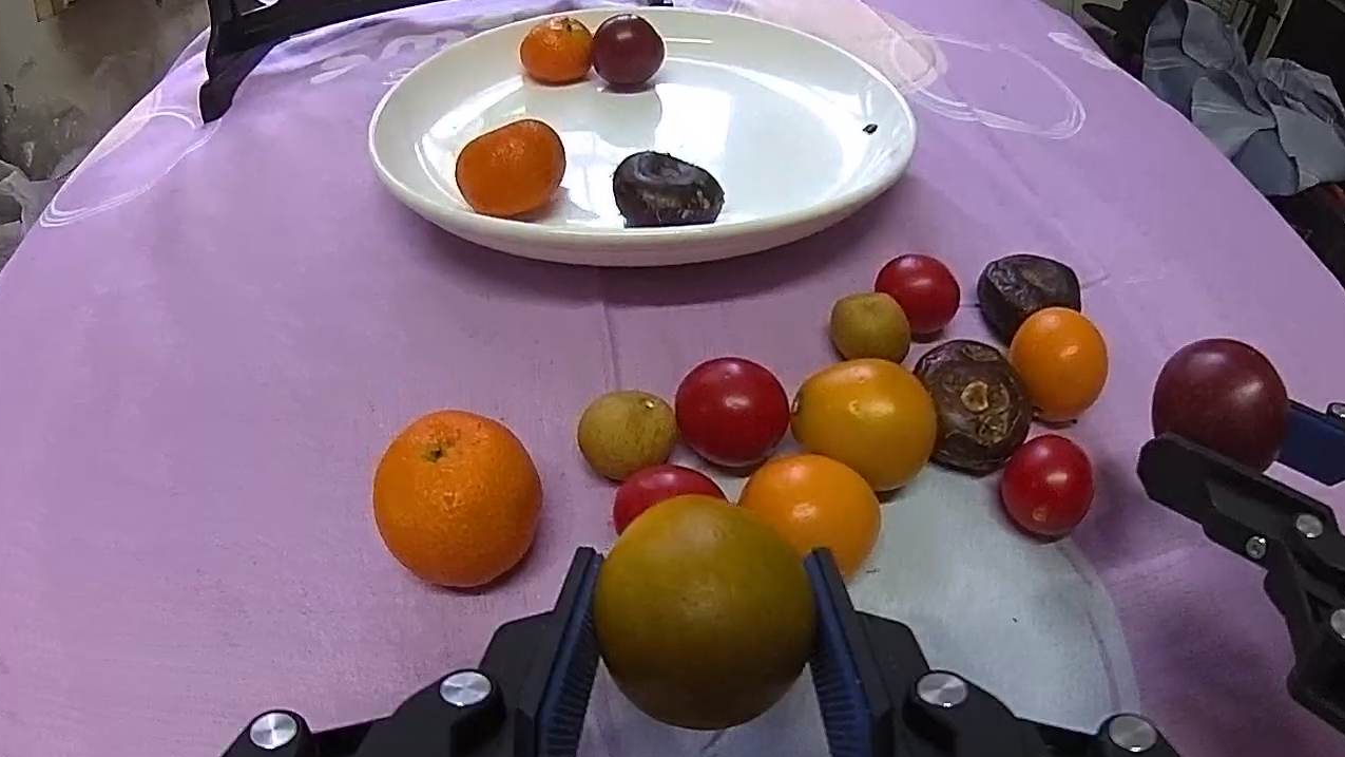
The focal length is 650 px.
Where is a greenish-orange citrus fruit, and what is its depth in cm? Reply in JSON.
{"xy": [706, 611], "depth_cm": 9.4}
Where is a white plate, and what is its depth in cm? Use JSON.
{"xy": [795, 136], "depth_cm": 30.2}
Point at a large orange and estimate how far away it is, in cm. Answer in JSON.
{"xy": [458, 500], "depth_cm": 14.4}
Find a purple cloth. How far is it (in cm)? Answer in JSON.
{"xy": [184, 347], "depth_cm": 20.3}
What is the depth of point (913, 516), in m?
0.184
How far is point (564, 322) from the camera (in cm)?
22.2
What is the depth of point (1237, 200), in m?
0.332
